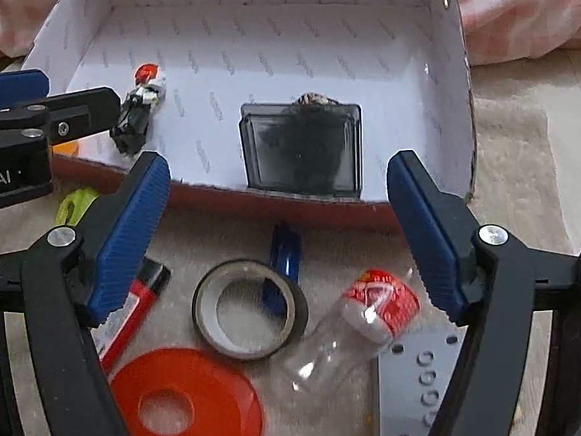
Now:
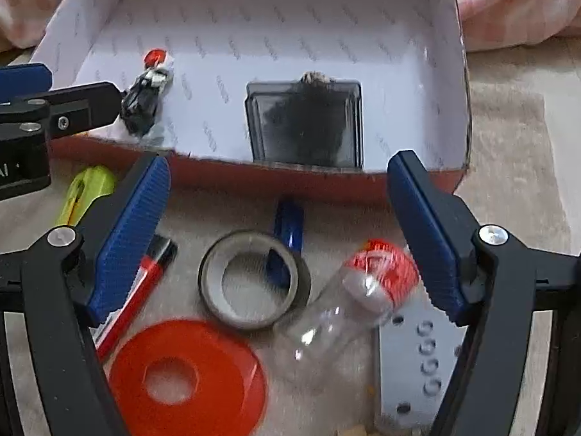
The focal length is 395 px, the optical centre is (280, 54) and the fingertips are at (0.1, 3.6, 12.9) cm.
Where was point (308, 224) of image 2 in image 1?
[305, 251]
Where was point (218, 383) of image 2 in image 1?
[214, 414]
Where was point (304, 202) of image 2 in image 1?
[301, 229]
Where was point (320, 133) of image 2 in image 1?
[317, 156]
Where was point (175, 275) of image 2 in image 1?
[169, 301]
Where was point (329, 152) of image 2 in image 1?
[327, 175]
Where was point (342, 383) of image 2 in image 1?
[340, 413]
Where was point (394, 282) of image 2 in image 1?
[394, 314]
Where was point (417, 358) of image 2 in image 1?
[416, 389]
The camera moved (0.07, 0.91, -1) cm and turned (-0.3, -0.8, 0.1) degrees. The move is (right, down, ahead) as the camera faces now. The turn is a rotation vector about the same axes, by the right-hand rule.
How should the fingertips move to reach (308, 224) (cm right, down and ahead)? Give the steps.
Same point in image 1: (305, 251)
Lens distortion: too large to triangulate
Depth ≈ 19.1 cm
Right of the camera ≈ 1.5 cm
Down from the camera ≈ 8.8 cm
From the fingertips = (right, down, depth) - fingertips = (1.5, 8.8, 19.1) - (0.1, 3.6, 12.9) = (1.4, 5.2, 6.2) cm
Between the fingers? no
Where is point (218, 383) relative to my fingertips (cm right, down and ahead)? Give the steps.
Same point in image 1: (214, 414)
Lens distortion: too large to triangulate
Depth ≈ 11.3 cm
Right of the camera ≈ -2.4 cm
Down from the camera ≈ 12.9 cm
From the fingertips = (right, down, depth) - fingertips = (-2.4, 12.9, 11.3) - (0.1, 3.6, 12.9) = (-2.5, 9.3, -1.6) cm
Between the fingers? no
